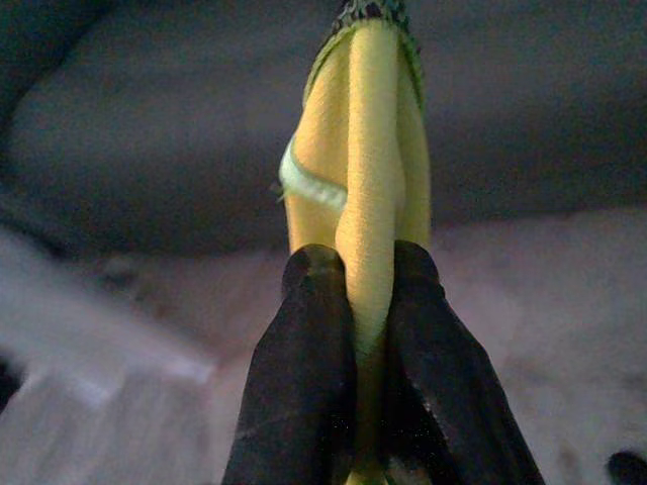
Work out which of the surface at 280,378 and the surface at 400,65 is closer to the camera.
A) the surface at 400,65 B) the surface at 280,378
Answer: B)
Need depth of the yellow fabric @ 369,202 from the camera.
A) 7 cm B) 2 cm C) 15 cm D) 3 cm
Answer: A)
Is the surface at 247,132 more remote from the camera than the surface at 575,328?
A) Yes B) No
Answer: B)
What distance separates the yellow fabric @ 369,202 from the surface at 400,65?
A) 2 cm B) 4 cm C) 1 cm
Answer: B)
Estimate how far the surface at 280,378 lies from the surface at 374,420 in the physical scene. Roughly is fine.
Answer: 2 cm.
